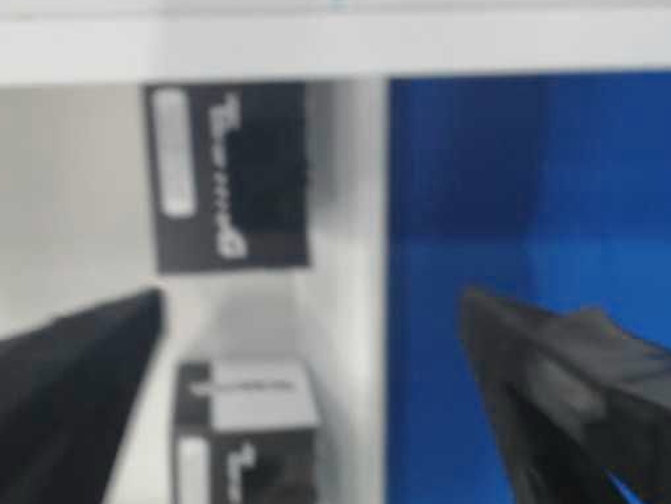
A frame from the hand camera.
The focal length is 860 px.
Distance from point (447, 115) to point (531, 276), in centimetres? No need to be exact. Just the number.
7
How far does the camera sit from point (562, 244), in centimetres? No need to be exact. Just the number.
32
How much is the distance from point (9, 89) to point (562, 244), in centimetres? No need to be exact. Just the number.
20
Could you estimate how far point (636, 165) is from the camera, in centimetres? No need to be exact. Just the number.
32
